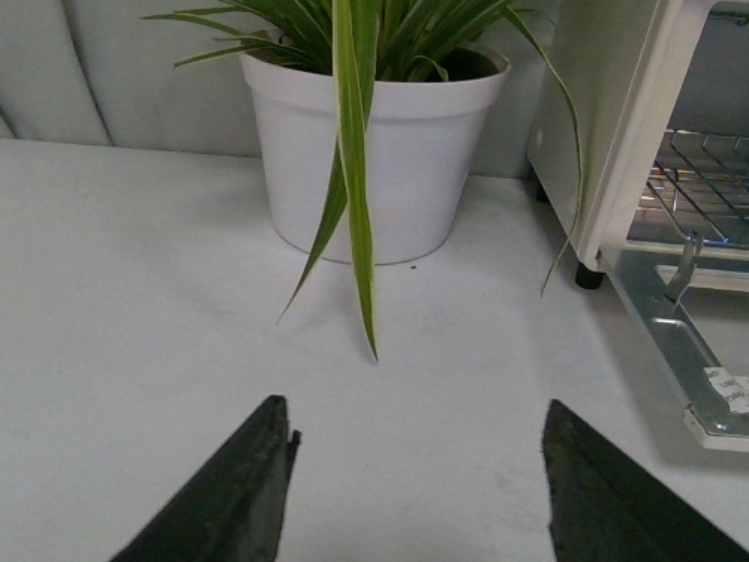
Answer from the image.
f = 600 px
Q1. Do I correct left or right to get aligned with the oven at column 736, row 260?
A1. right

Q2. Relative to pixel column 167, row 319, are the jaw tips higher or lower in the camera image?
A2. lower

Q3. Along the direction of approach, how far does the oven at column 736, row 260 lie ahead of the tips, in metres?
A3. approximately 0.236 metres

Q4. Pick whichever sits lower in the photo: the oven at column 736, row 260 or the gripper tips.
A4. the gripper tips

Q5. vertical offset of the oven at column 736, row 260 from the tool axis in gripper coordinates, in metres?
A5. down: 0.083 metres

